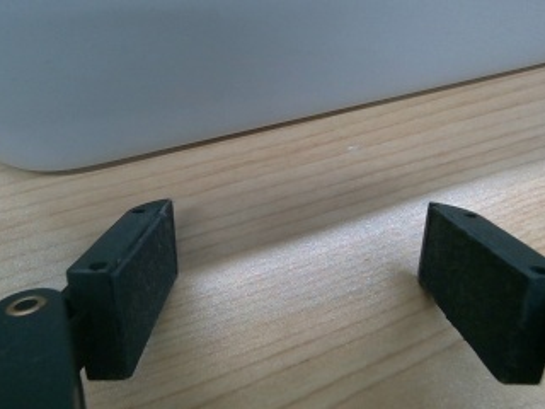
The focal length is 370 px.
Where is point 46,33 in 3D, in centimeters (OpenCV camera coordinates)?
(-4.6, -3.5, 7.4)

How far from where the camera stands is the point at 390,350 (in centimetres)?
9.6

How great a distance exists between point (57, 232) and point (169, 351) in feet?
0.17

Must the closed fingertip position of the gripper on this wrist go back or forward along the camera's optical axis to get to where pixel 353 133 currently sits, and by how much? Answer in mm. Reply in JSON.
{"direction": "forward", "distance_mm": 18}

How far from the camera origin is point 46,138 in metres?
0.10

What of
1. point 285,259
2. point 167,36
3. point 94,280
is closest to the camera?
point 94,280

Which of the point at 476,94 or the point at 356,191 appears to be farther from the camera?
the point at 476,94

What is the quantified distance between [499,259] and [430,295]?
4.0 cm

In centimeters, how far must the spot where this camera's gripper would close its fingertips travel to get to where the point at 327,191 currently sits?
1.7

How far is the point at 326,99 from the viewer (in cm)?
12.4

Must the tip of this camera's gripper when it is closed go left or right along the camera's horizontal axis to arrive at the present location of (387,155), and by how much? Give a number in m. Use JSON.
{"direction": "right", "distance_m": 0.032}

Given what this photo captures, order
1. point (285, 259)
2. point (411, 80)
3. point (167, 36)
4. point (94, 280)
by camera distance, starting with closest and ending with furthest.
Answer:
point (94, 280) < point (167, 36) < point (285, 259) < point (411, 80)

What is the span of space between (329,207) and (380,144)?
0.03 meters

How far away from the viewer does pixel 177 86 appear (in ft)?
0.32

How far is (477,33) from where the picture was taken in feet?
0.39

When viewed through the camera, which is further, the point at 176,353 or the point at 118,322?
the point at 176,353

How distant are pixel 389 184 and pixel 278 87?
0.155 feet

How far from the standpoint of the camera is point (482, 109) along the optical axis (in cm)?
13.9

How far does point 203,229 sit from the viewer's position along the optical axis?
0.11 metres

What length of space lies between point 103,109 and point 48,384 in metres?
0.07

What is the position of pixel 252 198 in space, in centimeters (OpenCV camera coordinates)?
(-0.6, -0.2, 11.7)

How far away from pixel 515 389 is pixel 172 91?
0.357 ft

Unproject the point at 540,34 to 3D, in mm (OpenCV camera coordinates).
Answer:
(94, -59, 130)

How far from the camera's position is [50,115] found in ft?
0.30

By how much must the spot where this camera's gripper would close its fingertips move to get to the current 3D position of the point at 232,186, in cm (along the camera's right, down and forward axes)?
(-2.0, -1.3, 0.5)

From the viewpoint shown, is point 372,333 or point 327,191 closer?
point 372,333

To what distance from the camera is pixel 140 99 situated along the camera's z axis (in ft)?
0.32
